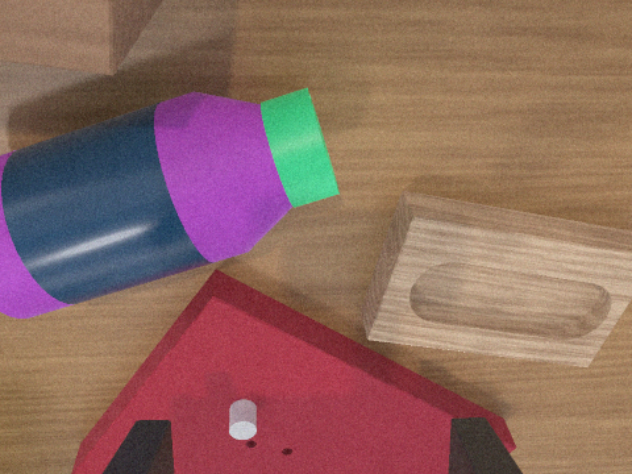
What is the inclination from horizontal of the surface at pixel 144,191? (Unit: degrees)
Approximately 28°.
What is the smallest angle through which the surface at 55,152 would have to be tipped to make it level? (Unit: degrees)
Approximately 75°.
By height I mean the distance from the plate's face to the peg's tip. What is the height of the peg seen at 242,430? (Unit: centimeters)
Approximately 1 cm.
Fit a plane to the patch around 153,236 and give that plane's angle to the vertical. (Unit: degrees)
Approximately 89°.
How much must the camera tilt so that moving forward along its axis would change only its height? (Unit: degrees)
Approximately 33°.
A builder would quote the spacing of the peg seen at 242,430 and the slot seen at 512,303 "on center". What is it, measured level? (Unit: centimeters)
Approximately 11 cm.
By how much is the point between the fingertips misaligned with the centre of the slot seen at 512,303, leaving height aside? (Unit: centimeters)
Approximately 8 cm.
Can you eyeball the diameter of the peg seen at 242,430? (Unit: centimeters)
Approximately 1 cm.
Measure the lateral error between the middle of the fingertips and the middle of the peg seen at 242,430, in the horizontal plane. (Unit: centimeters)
Approximately 6 cm.
